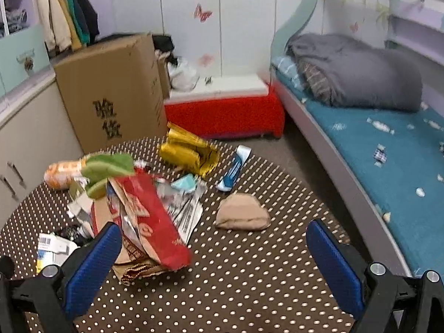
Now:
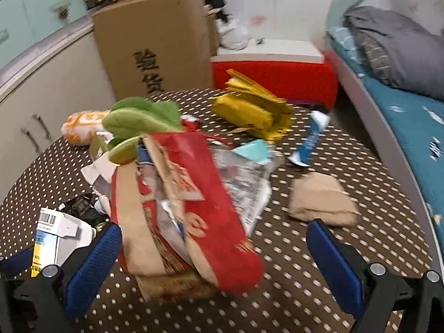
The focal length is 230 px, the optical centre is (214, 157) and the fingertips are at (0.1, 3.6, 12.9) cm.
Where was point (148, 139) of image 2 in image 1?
[112, 180]
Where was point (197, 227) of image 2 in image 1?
[146, 231]
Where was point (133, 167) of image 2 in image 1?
[105, 199]
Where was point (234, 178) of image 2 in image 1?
[171, 202]
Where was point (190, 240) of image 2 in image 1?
[142, 237]
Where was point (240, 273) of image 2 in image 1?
[177, 258]
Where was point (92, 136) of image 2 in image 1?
[69, 181]
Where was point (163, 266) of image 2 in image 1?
[128, 256]
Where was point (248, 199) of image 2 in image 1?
[182, 215]
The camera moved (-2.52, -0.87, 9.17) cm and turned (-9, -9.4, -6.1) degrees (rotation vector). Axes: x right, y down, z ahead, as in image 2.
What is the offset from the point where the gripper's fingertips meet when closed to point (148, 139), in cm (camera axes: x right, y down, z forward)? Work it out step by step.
Same point in image 1: (112, 180)
Lens distortion: small
With the camera's turn undone = (112, 180) rotated by (9, 9.4, 6.1) degrees = (155, 135)
Parallax in x = 155 - 148 = 7 px, too small to triangulate
Estimated depth ≈ 14.3 cm
Right of the camera ≈ -4.3 cm
Down from the camera ≈ -1.2 cm
Offset = (right, down, depth) - fingertips = (-4.3, -1.2, 14.3) - (0.1, 3.6, 12.9) = (-4.4, -4.8, 1.4) cm
Is that point where the fingertips would close? no
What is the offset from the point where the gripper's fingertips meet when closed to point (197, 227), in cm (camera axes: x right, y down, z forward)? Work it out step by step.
Same point in image 1: (146, 231)
Lens distortion: too large to triangulate
Estimated depth ≈ 12.1 cm
Right of the camera ≈ -0.9 cm
Down from the camera ≈ 3.9 cm
Offset = (right, down, depth) - fingertips = (-0.9, 3.9, 12.1) - (0.1, 3.6, 12.9) = (-1.0, 0.3, -0.8) cm
Is that point where the fingertips would close? yes
